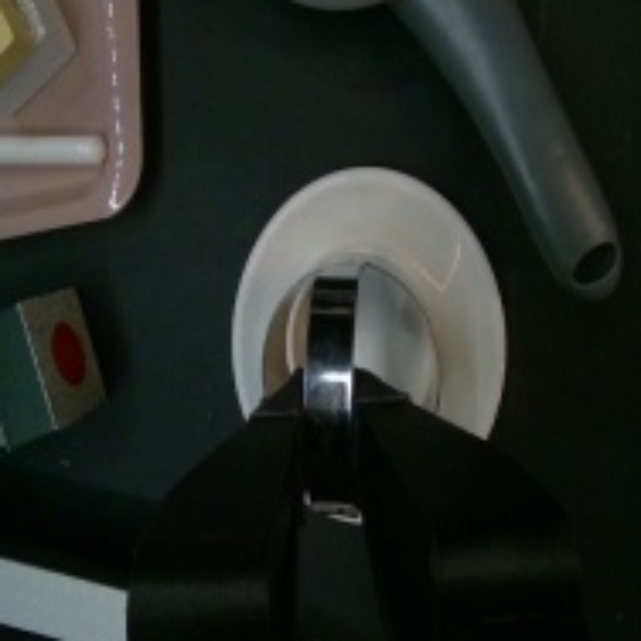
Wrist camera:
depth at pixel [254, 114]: 20.4 centimeters.
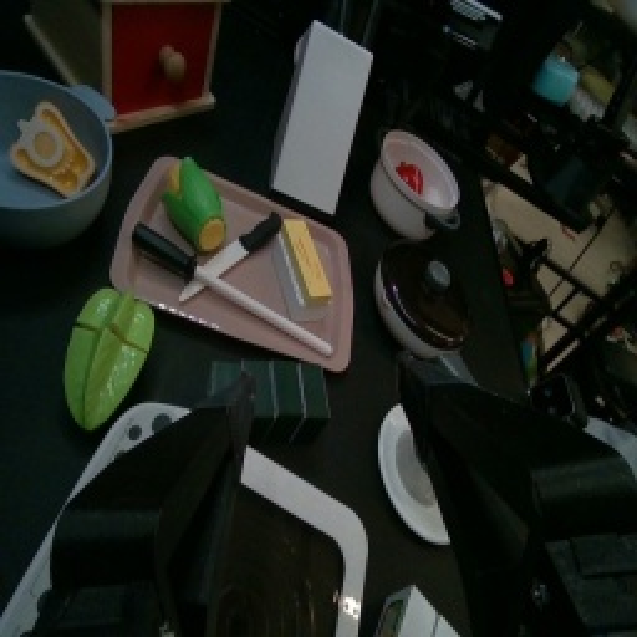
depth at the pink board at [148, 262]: 34.2 centimeters.
